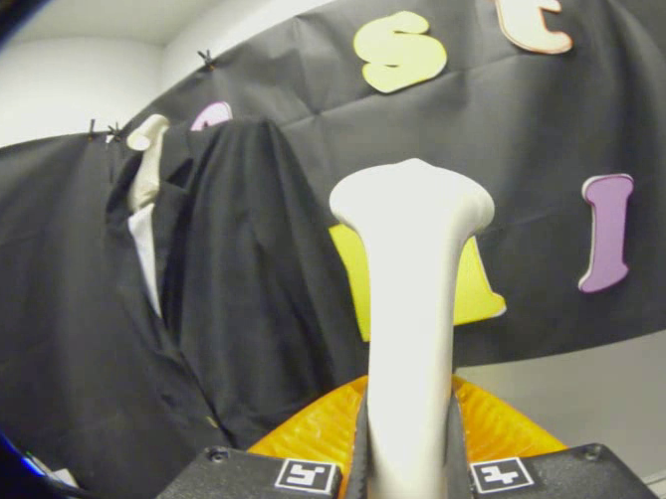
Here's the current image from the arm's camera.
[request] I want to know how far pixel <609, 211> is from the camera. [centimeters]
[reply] Depth: 43.4 cm.
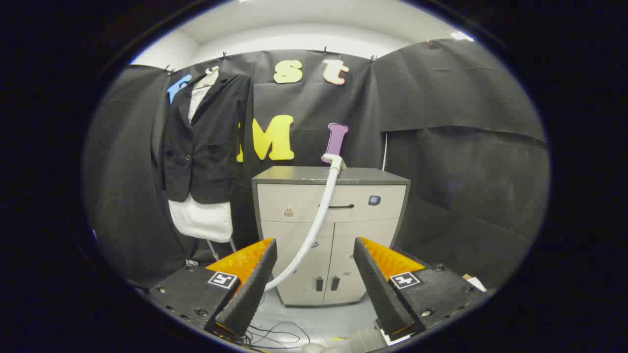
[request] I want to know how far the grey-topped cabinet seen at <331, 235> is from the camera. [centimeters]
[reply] Depth: 51.1 cm.
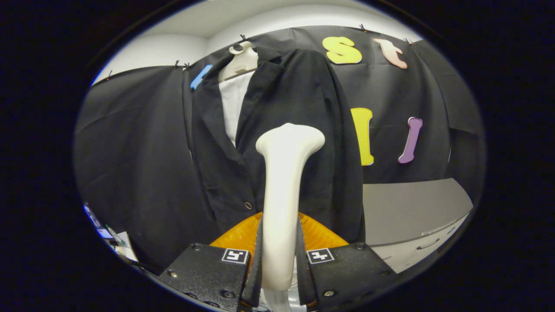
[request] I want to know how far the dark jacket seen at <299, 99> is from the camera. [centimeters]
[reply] Depth: 24.7 cm.
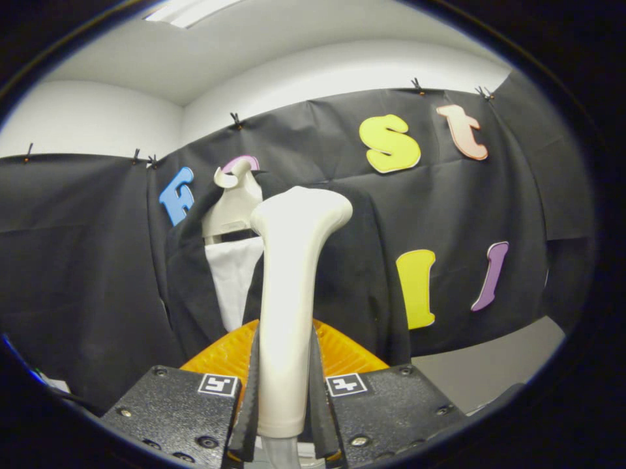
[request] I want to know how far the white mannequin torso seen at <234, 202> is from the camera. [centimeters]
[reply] Depth: 30.4 cm.
